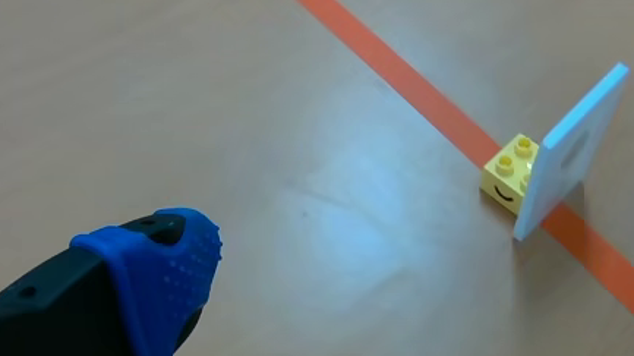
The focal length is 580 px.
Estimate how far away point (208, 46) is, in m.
0.347
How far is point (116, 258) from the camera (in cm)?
8.3
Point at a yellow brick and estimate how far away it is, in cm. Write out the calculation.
Position in the image: (505, 175)
Opposite edges: (497, 202), (519, 135)
Apparent size = √((519 − 497)² + (202 − 135)²) = 71 px
Physical size ≈ 3.6 cm
Depth = focal length × physical size / apparent size = 580 × 3.6 / 71 = 29.4 cm
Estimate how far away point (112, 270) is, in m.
0.083
